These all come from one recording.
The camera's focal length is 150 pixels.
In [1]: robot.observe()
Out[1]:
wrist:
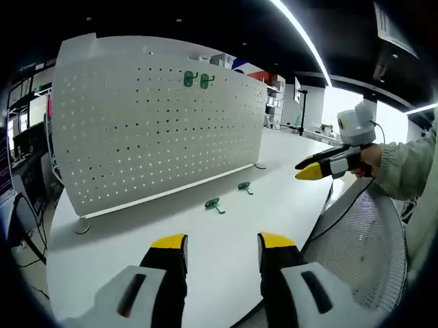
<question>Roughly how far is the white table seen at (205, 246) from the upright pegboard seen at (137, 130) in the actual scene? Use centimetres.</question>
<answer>28.6</answer>
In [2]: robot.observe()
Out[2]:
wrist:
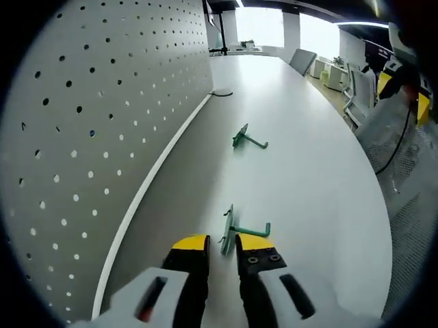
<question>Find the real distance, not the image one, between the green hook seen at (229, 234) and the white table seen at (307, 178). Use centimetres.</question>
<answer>11.5</answer>
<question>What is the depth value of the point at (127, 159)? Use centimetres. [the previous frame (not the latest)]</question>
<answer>28.6</answer>
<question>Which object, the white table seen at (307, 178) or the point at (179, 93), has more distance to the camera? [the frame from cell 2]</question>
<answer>point at (179, 93)</answer>
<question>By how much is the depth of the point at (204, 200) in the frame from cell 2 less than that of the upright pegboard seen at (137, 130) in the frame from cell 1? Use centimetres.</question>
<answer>12.8</answer>
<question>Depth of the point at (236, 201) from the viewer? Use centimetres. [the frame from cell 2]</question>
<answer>14.6</answer>
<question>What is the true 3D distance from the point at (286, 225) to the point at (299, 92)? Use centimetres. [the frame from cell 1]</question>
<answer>229.2</answer>
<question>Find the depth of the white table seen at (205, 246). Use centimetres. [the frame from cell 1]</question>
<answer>24.8</answer>
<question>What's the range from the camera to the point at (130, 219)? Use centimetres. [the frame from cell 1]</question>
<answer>27.8</answer>
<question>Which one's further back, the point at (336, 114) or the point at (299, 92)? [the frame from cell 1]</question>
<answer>point at (336, 114)</answer>
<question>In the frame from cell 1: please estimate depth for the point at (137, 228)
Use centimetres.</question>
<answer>25.9</answer>
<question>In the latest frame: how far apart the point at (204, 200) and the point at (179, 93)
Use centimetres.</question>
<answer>17.7</answer>
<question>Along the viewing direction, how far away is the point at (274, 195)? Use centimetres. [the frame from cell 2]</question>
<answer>14.6</answer>
